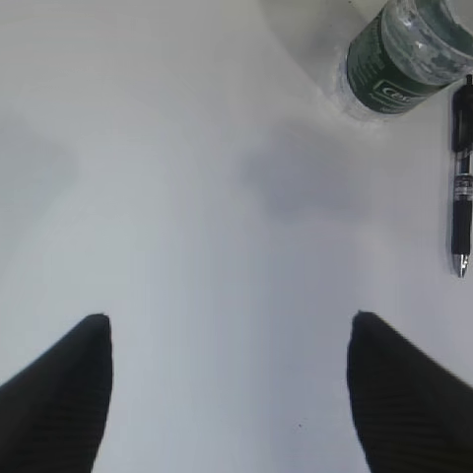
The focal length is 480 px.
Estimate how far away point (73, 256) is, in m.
0.319
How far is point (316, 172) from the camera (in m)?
0.343
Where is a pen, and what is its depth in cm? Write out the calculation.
Location: (465, 98)
Edges: (460, 277), (465, 85)
Apparent span = sqrt((465 - 460)^2 + (277 - 85)^2) = 192 px
Real span ≈ 13.8 cm
Depth = focal length * real span / apparent span = 480 * 13.8 / 192 = 34.5 cm
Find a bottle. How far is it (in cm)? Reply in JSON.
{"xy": [422, 44], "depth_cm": 24.8}
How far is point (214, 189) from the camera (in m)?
0.334
